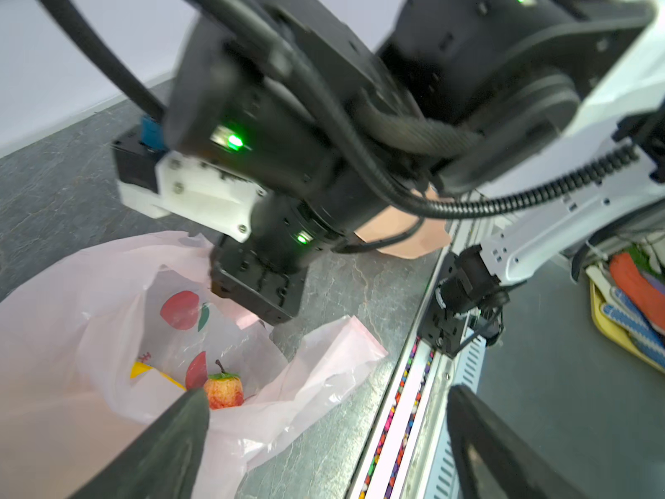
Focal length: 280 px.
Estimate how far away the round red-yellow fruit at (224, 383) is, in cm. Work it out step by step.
Actual span ~ 4.2 cm
Opposite edges: (204, 387), (240, 381)
Span in the image = sqrt((240 - 204)**2 + (387 - 381)**2) = 36 px
Distance = focal length * actual span / span in the image = 280 * 4.2 / 36 = 32.7 cm
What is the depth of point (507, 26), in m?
0.099
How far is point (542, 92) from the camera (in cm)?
9.9
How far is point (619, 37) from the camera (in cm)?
10.0
